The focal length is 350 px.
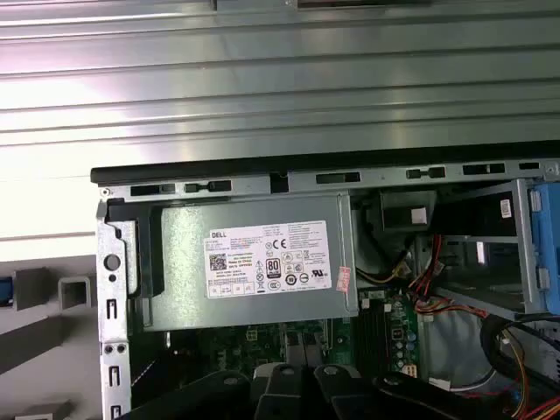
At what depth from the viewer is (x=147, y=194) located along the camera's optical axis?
0.21m

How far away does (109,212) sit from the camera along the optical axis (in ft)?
0.67

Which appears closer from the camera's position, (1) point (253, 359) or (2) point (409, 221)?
(2) point (409, 221)

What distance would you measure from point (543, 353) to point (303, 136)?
0.35 metres

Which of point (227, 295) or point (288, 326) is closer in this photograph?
point (227, 295)

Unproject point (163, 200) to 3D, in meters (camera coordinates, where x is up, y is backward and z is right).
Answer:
(0.008, -0.209, -0.071)

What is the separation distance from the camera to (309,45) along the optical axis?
0.39 m

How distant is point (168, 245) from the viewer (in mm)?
215

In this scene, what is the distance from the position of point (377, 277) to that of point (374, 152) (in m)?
0.16

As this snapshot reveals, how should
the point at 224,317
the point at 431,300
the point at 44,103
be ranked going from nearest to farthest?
the point at 224,317 → the point at 431,300 → the point at 44,103

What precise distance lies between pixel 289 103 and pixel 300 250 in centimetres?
22.2

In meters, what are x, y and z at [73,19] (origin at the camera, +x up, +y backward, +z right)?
(0.218, -0.383, -0.232)

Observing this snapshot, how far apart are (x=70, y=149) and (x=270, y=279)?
29.7 centimetres

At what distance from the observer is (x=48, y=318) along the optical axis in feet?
1.15

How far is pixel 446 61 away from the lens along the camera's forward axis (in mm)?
391

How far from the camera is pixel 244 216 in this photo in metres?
0.22

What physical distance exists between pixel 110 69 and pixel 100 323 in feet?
0.99

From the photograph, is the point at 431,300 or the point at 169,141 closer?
the point at 431,300

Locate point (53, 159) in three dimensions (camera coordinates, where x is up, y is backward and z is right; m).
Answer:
(0.060, -0.375, -0.247)

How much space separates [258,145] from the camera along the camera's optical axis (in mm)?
381

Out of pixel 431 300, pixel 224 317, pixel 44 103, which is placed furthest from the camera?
pixel 44 103

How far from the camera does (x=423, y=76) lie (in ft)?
1.28

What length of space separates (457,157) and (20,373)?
17.77 inches
